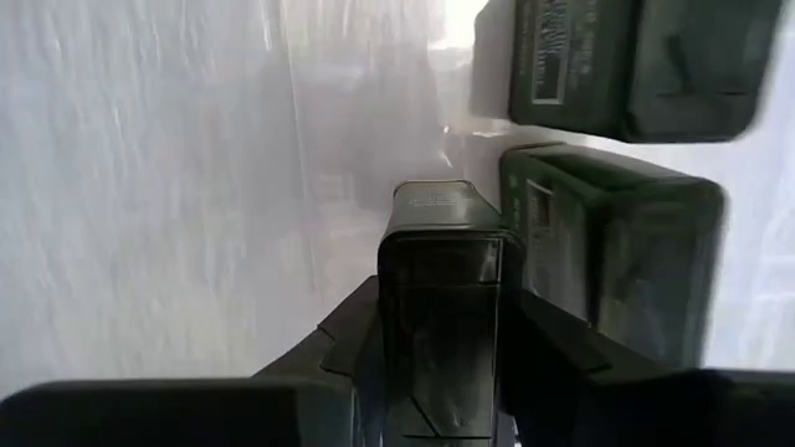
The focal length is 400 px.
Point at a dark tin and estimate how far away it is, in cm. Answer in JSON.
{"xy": [441, 299], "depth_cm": 8.2}
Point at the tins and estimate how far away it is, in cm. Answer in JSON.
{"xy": [621, 273], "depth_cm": 9.6}
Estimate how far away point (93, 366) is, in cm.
20.0
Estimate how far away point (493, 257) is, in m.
0.080
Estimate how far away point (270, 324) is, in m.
0.196
